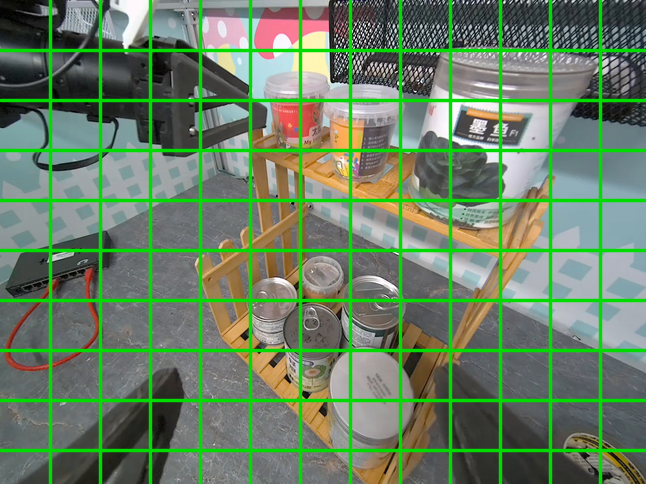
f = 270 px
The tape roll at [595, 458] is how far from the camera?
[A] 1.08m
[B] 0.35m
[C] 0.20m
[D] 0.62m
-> B
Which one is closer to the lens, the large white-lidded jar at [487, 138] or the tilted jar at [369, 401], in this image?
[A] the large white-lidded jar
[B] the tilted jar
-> A
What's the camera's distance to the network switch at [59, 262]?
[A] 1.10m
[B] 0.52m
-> B
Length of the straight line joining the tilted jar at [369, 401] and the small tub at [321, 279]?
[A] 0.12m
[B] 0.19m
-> B
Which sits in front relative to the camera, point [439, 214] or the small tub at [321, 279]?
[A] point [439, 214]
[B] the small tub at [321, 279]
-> A
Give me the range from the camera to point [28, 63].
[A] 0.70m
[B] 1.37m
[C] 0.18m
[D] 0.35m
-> C
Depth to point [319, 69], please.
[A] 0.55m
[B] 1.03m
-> A
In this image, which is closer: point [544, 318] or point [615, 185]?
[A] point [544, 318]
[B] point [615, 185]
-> B
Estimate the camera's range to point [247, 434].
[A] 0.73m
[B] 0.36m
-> B
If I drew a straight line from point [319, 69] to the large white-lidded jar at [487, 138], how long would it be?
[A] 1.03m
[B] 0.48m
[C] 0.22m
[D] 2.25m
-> B
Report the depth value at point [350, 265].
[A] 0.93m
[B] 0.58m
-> B
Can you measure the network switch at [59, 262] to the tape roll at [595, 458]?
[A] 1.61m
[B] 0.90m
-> B
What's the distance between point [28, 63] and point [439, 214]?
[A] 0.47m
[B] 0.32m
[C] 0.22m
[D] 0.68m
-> B
